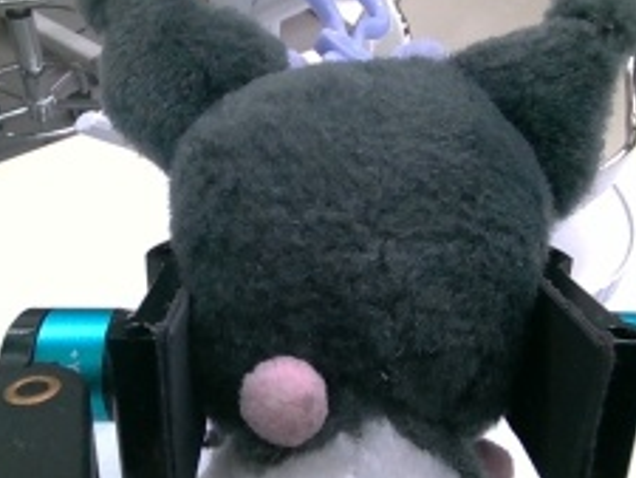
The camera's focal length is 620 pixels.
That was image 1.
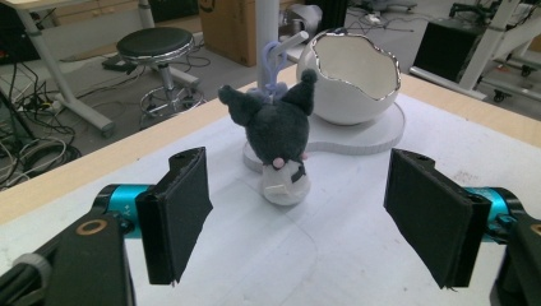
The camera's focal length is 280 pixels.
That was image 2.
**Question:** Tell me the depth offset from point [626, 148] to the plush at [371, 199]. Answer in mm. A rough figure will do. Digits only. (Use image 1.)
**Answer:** -184

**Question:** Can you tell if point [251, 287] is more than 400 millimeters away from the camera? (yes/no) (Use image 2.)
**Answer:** no

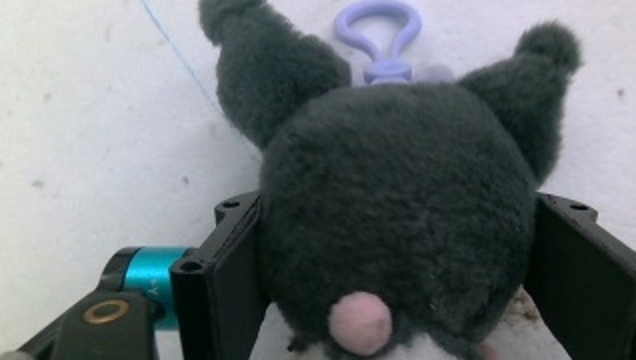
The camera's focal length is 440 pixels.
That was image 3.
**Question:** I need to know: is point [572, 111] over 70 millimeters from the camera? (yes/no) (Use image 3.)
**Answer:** yes

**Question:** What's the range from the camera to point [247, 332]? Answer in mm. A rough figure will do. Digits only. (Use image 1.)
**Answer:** 76

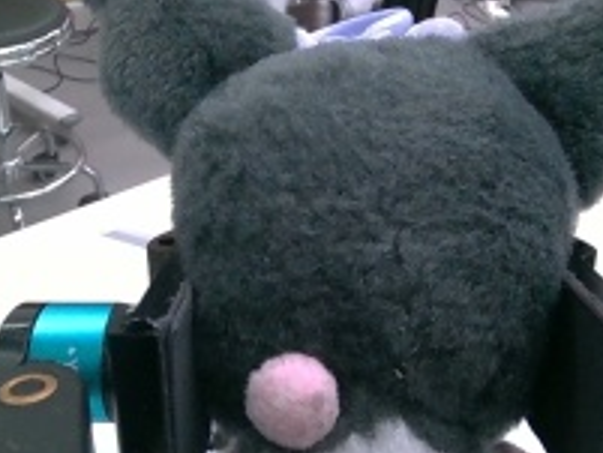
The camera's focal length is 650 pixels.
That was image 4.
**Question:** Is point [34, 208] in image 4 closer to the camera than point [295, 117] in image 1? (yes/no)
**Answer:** no

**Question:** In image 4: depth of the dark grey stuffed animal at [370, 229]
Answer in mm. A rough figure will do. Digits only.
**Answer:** 74

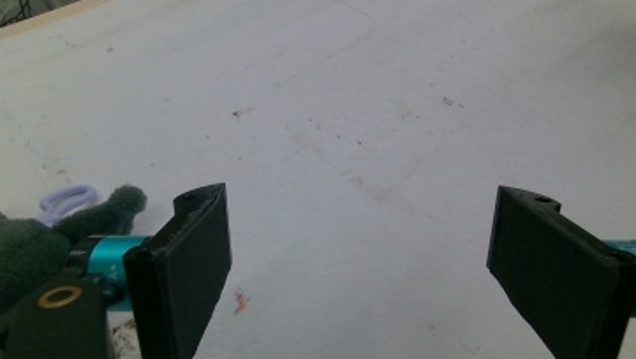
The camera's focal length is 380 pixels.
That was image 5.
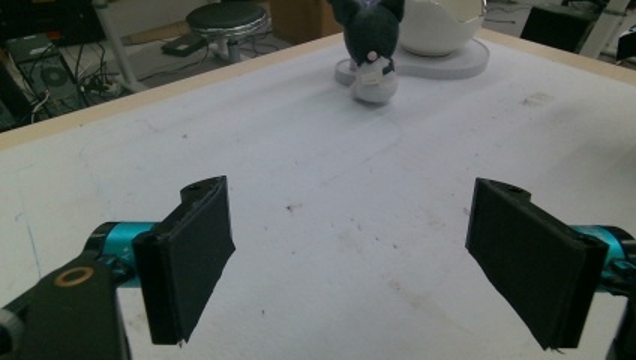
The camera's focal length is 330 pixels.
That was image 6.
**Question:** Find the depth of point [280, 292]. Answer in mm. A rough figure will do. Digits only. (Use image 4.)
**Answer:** 75

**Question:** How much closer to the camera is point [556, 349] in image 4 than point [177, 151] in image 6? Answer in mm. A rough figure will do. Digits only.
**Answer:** 241

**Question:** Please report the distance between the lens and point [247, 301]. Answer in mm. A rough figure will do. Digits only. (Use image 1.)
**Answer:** 75

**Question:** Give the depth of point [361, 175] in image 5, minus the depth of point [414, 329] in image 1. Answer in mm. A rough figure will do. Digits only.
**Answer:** 153

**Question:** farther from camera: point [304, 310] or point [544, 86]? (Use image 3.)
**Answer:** point [544, 86]

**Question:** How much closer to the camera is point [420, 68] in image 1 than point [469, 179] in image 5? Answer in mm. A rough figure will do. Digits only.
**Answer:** 135

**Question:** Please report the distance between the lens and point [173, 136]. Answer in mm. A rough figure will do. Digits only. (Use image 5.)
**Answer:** 256

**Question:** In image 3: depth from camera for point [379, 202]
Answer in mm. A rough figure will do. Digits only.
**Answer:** 72

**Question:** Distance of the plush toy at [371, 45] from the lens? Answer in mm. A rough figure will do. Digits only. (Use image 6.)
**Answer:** 349

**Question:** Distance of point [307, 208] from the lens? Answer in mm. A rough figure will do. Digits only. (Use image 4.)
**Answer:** 74

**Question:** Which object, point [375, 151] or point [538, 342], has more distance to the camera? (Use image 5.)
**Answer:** point [375, 151]

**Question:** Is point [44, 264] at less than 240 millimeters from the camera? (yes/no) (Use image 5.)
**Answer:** yes

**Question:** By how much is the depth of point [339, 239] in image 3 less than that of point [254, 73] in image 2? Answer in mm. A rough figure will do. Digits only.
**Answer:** 1844

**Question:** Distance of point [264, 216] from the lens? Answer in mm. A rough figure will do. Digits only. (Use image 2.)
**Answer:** 283

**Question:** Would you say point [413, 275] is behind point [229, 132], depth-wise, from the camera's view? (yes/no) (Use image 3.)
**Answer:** no

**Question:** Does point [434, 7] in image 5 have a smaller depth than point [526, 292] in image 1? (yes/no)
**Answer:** no

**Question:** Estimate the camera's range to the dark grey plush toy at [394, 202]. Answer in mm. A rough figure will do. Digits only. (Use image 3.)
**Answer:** 72

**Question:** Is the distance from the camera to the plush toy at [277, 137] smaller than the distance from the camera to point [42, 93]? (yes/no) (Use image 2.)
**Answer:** yes

